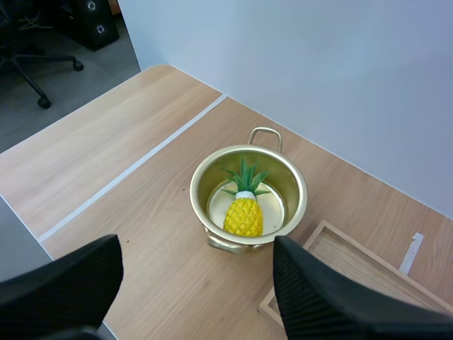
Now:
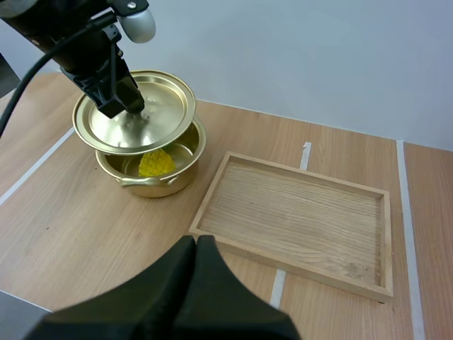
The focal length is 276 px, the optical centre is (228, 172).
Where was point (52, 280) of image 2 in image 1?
[120, 299]
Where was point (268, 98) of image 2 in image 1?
[387, 165]
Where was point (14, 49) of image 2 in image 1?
[142, 37]
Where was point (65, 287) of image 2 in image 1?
[129, 313]
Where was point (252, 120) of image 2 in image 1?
[358, 183]
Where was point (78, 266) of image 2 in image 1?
[145, 295]
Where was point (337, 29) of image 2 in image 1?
out of view
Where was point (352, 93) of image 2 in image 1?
out of view
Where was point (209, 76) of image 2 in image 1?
[326, 121]
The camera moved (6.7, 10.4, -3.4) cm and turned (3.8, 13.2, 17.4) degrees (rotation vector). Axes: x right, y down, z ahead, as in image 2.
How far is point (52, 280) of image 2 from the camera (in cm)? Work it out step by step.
Match in image 1: (120, 299)
Lens distortion: small
Without the rotation = (120, 299) rotated by (-3.8, -13.2, -17.4) degrees = (88, 379)
Parallax in y = 379 - 280 = 99 px
Pixels from centre = 379 - 172 = 207 px
Depth = (focal length * move down - pixels from centre * move ahead) / parallax = (276 * 10.4 - 207 * (-3.4)) / 99 = (2870.4 - (-703.8)) / 99 = 3574.2 / 99 = 36.1 cm
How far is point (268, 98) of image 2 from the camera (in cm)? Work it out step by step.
Match in image 1: (387, 165)
Lens distortion: small
Without the rotation = (387, 165) rotated by (-3.8, -13.2, -17.4) degrees = (306, 149)
Parallax in y = 149 - 98 = 51 px
Pixels from centre = 149 - 172 = -23 px
Depth = (focal length * move down - pixels from centre * move ahead) / parallax = (276 * 10.4 - (-23) * (-3.4)) / 51 = (2870.4 - 78.2) / 51 = 2792.2 / 51 = 54.7 cm
